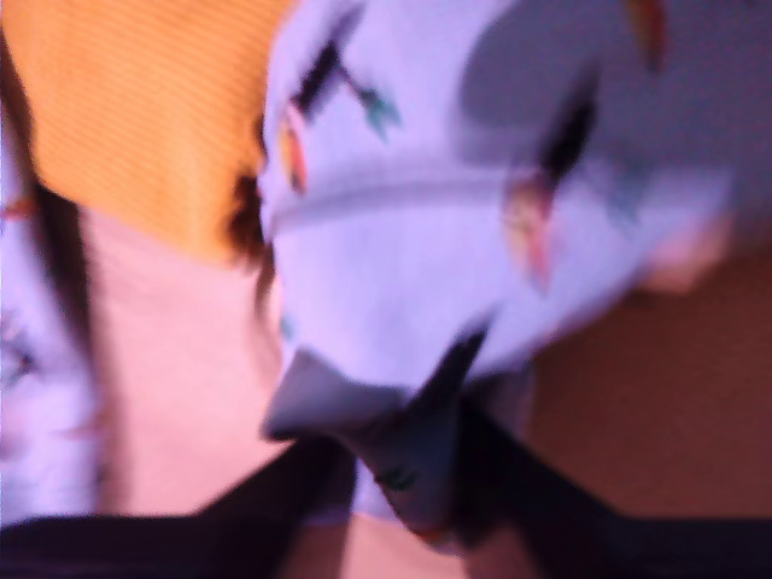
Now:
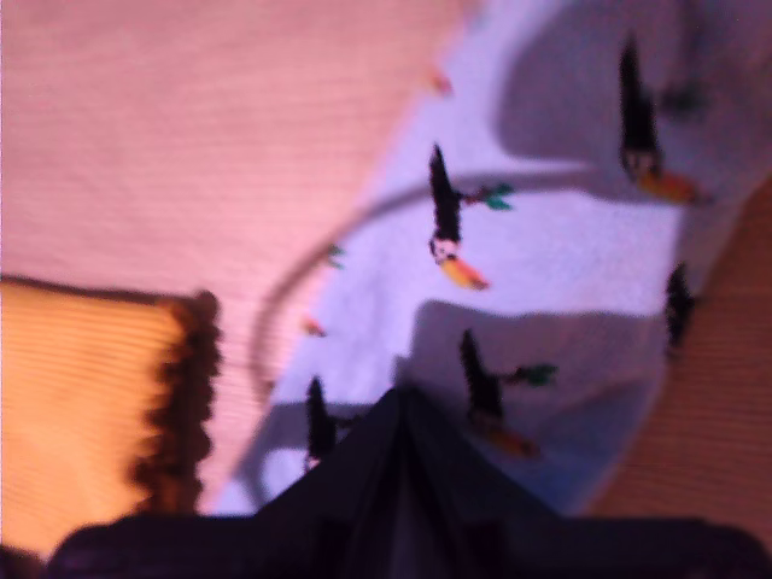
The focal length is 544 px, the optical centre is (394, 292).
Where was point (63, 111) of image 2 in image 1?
out of view
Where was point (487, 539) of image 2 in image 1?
on the gripper
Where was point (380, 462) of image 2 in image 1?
on the gripper
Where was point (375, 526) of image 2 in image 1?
on the gripper
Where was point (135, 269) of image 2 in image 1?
out of view
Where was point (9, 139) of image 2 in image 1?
out of view
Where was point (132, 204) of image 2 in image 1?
out of view
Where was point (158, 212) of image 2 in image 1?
out of view
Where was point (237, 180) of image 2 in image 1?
out of view
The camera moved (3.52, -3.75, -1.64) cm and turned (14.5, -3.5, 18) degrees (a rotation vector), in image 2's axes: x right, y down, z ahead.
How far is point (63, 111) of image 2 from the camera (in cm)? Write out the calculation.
Match in image 1: out of view, so can't triangulate
Estimated depth ≈ 15.1 cm
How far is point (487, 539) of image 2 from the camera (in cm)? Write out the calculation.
Match in image 1: it moves with the camera, so can't triangulate
Estimated depth ≈ 6.1 cm
